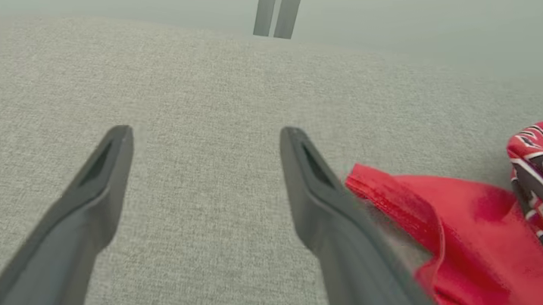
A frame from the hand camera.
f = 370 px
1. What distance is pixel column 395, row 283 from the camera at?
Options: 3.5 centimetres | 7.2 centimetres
7.2 centimetres
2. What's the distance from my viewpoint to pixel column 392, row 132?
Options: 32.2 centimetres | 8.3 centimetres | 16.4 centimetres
32.2 centimetres
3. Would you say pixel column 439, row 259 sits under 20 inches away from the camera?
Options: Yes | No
Yes
